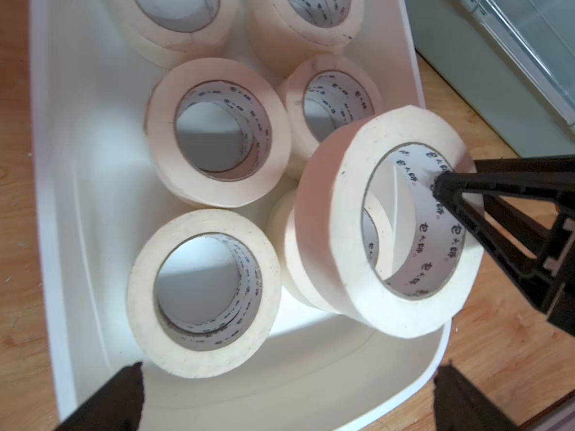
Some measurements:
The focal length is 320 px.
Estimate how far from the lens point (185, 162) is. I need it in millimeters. roughly 244 mm
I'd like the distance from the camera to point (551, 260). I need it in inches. roughly 6.8 in
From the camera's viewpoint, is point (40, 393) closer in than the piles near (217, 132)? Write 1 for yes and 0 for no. 1
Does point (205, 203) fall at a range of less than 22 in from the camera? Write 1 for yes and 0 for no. 1
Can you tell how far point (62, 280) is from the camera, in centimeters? roughly 19.3 cm
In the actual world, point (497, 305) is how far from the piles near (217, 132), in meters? roughly 0.461 m
